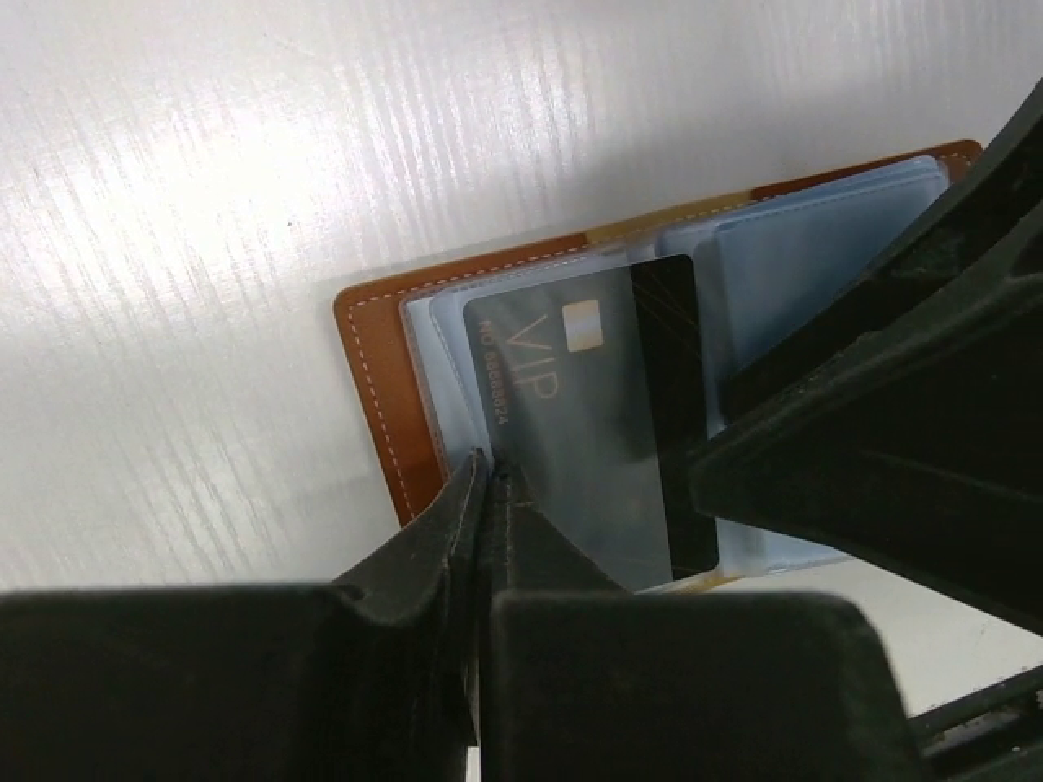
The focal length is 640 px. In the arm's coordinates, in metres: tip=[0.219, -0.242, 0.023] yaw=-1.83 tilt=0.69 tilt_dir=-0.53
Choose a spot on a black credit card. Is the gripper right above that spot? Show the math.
Black credit card: pixel (587, 426)
Going straight down, the gripper lands at: (491, 465)
Gap right in the image ≈ 0.022 m
Gap up in the image ≈ 0.011 m
Image right, in the arm's axes = (cos(yaw), sin(yaw)) = (cos(-1.83), sin(-1.83)) = (-0.256, -0.967)
Image up, in the arm's axes = (-sin(yaw), cos(yaw)) = (0.967, -0.256)
Move = gap right * image right + gap up * image up = 0.022 * (-0.256, -0.967) + 0.011 * (0.967, -0.256) = (0.005, -0.024) m
Target = tip + move = (0.219, -0.242) + (0.005, -0.024) = (0.224, -0.266) m
Length of the move = sqrt(0.005^2 + (-0.024)^2) = 0.025 m
Lined up (within 0.02 m)? 0.025 >= 0.02, so no
